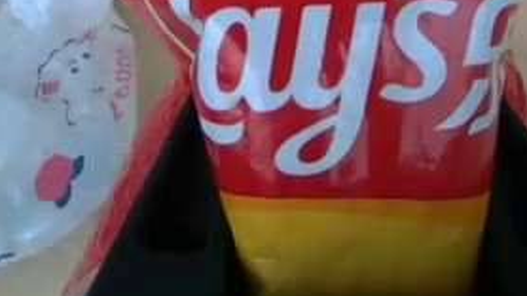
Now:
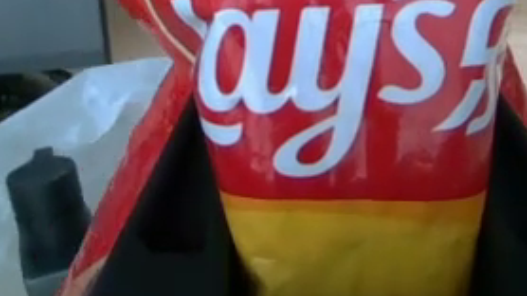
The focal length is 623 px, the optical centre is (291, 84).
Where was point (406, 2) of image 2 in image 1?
moved
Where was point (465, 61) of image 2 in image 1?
on the gripper
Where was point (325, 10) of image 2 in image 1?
moved
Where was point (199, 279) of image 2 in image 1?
on the gripper
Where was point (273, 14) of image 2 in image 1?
moved
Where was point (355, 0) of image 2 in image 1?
moved
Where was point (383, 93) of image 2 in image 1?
moved
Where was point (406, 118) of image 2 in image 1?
moved
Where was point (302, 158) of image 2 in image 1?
moved
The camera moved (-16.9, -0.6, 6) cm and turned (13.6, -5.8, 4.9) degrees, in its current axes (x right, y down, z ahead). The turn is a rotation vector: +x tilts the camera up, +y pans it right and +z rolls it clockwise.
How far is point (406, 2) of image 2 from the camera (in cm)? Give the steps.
Match in image 1: it moved, so can't triangulate
Estimated depth ~ 6.4 cm
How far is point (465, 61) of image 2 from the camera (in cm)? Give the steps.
Match in image 1: it moves with the camera, so can't triangulate
Estimated depth ~ 6.7 cm
